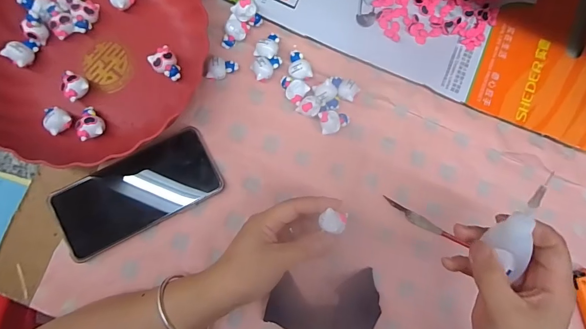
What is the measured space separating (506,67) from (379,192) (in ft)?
0.69

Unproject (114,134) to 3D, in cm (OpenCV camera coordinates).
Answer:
(-19.0, -3.2, 37.3)

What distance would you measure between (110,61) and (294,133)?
216 millimetres

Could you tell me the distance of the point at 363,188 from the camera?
0.38 metres

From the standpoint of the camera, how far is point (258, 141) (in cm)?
38.7

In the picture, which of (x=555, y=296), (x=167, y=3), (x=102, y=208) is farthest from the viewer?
(x=167, y=3)

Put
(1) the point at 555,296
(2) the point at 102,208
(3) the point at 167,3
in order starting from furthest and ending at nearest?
(3) the point at 167,3 → (2) the point at 102,208 → (1) the point at 555,296

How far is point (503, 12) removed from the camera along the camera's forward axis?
1.365 feet

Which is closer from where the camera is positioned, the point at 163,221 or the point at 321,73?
the point at 163,221

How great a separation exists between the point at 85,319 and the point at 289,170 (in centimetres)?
23.2

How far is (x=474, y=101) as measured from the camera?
1.305 ft

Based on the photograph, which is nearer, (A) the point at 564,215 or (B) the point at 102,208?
(B) the point at 102,208

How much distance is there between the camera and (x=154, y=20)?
39.1 centimetres

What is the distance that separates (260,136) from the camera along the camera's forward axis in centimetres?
38.9

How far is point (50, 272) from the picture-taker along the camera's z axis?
1.143 feet

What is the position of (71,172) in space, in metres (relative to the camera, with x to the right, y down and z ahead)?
(-0.233, 0.008, 0.367)

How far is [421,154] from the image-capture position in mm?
394

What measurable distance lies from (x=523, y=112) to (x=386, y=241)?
8.48 inches

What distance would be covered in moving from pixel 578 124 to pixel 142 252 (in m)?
0.50

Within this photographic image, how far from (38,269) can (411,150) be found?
41.0 centimetres

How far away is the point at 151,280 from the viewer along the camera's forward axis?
0.36 meters

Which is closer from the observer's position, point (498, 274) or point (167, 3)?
point (498, 274)

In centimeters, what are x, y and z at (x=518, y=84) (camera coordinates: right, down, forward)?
(26.1, -9.3, 40.5)
